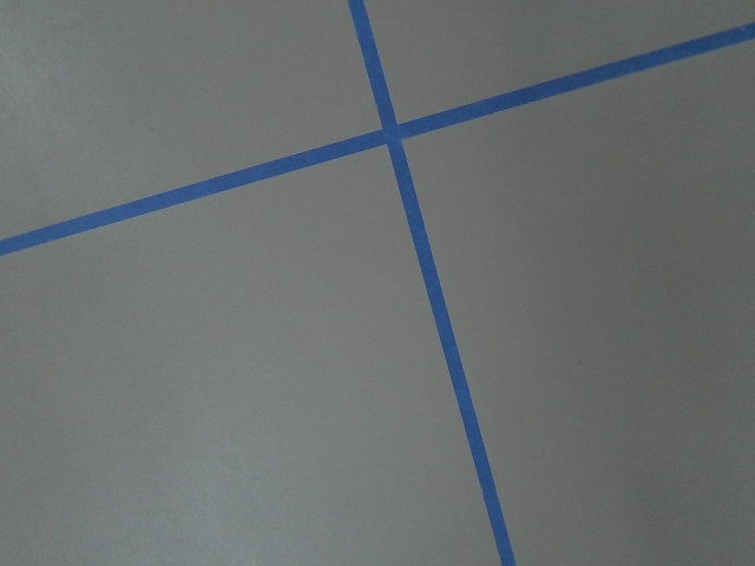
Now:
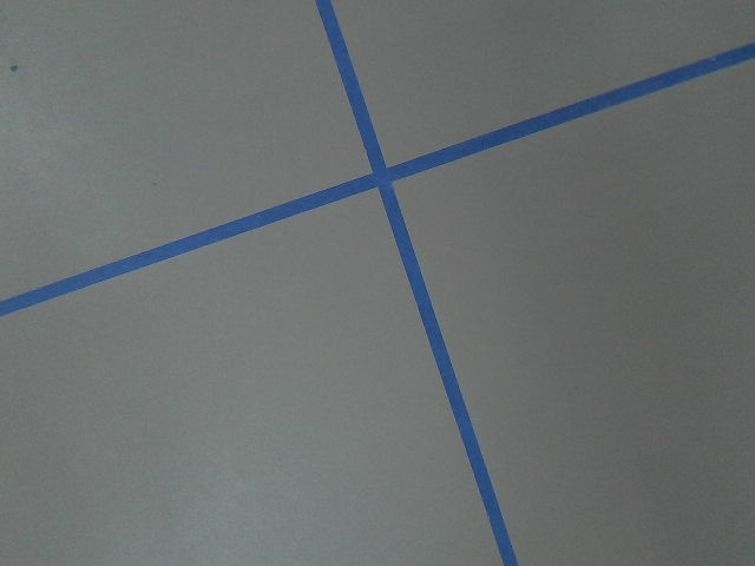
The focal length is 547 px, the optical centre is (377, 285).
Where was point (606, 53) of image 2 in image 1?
[633, 16]
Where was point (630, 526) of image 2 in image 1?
[623, 504]
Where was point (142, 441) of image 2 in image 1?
[130, 397]
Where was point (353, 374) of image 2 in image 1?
[351, 338]
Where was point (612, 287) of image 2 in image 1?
[622, 261]
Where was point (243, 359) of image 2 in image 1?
[238, 317]
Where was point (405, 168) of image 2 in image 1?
[416, 125]
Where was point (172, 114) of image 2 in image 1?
[174, 56]
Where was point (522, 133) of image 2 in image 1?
[539, 96]
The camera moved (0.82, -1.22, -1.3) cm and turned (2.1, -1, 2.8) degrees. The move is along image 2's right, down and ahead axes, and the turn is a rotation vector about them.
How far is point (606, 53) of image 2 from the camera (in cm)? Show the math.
Same point in image 1: (633, 16)
Lens distortion: small
With the camera's turn undone = (633, 16) rotated by (-2.1, 1, -2.8) degrees = (627, 26)
Parallax in y = 26 - 53 = -27 px
Pixels from centre = 26 - 285 = -259 px
Depth = (focal length * move down - pixels from centre * move ahead) / parallax = (547 * (-1.22) - (-259) * (-1.3)) / (-27) = (-667.34 - 336.7) / (-27) = -1004.04 / (-27) = 37.2 cm
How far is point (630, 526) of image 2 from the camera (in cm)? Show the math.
Same point in image 1: (623, 504)
Lens distortion: small
With the camera's turn undone = (623, 504) rotated by (-2.1, 1, -2.8) degrees = (650, 517)
Parallax in x = 650 - 630 = 20 px
Pixels from centre = 650 - 377 = 273 px
Depth = (focal length * move right - pixels from centre * move ahead) / parallax = (547 * 0.82 - 273 * (-1.3)) / 20 = (448.54 - (-354.9)) / 20 = 803.44 / 20 = 40.2 cm
